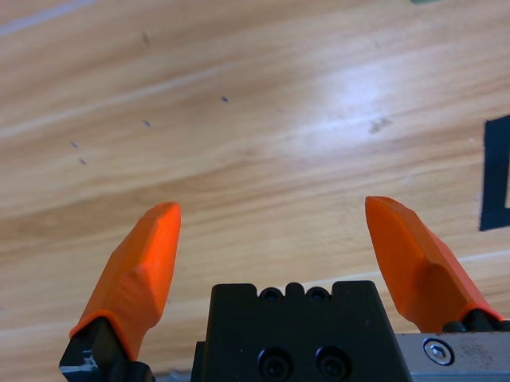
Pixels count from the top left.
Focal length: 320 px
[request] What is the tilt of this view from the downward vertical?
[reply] 26 degrees
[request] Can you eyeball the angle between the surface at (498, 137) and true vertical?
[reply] 90 degrees
